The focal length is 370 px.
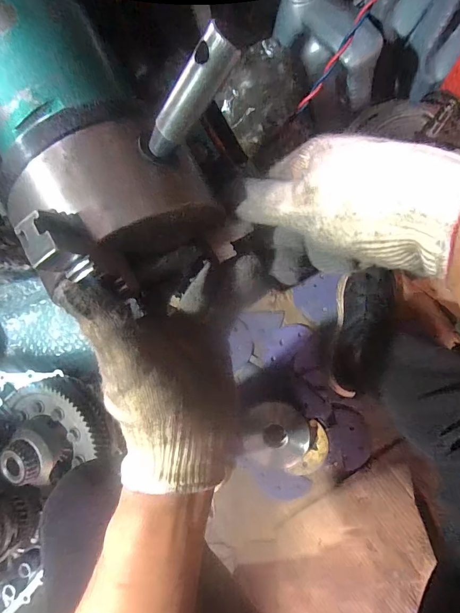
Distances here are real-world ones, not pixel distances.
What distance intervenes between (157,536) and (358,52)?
0.58m

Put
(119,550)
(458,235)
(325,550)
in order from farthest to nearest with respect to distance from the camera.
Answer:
(325,550) > (119,550) > (458,235)

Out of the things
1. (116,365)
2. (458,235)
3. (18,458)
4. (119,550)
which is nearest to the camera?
(458,235)

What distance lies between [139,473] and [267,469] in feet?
1.94

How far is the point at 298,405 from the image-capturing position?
728mm

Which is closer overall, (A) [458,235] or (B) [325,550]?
(A) [458,235]

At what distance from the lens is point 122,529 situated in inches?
8.95

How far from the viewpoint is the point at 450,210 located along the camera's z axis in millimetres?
174

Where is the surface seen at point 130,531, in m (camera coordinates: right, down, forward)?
(-0.060, 0.136, 0.225)

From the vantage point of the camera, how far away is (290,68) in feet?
1.84

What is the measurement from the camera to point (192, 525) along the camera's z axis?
9.33 inches

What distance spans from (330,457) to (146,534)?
0.57 m

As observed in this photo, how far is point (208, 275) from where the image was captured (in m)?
0.28

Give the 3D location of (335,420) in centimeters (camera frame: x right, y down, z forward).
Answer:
(20.4, 22.1, 72.1)

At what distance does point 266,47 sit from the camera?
59.5 cm

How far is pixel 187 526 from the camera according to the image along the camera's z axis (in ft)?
0.77

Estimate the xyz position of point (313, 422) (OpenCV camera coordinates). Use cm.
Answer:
(16.2, 22.4, 72.3)

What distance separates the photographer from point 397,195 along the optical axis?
7.28 inches

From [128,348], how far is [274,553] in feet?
2.33

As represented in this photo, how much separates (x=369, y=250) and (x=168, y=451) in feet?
0.53

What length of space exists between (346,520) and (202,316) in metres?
0.62

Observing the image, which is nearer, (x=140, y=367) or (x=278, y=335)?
(x=140, y=367)

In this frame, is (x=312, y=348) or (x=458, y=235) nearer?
(x=458, y=235)
